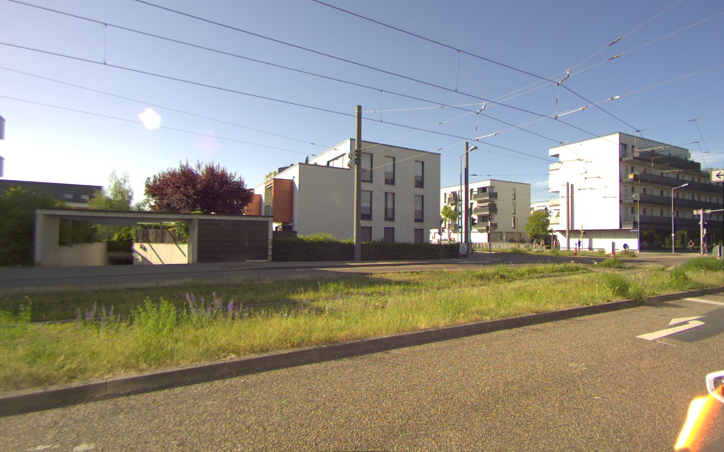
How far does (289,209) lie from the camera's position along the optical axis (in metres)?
27.7

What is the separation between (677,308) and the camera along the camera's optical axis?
24.9ft

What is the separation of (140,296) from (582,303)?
9524 millimetres

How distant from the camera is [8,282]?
10.9 metres

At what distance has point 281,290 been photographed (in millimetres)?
9779

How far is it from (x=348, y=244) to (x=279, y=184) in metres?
7.15

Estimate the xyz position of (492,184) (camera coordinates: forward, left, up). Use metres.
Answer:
(75.72, -26.10, 8.81)

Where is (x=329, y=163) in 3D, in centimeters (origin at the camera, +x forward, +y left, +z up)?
(3285, 314, 557)

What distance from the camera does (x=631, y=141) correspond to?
5495 centimetres

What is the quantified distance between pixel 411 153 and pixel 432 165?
8.50 feet

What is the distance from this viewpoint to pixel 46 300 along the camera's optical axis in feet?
26.8

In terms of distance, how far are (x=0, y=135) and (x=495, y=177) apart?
2861 inches

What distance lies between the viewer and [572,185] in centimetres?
5847

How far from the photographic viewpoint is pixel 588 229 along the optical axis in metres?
57.9

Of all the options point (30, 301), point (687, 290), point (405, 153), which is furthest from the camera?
point (405, 153)

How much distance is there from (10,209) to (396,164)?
80.2 feet

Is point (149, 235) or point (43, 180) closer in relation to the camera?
point (149, 235)

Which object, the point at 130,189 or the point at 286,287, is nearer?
the point at 286,287

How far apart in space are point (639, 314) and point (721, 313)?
1750 mm

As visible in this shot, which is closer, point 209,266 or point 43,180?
point 209,266

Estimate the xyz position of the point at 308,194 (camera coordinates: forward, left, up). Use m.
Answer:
(27.23, 4.15, 2.39)

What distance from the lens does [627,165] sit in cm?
5433

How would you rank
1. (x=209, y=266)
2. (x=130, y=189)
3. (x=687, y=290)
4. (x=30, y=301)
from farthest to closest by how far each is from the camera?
1. (x=130, y=189)
2. (x=209, y=266)
3. (x=687, y=290)
4. (x=30, y=301)
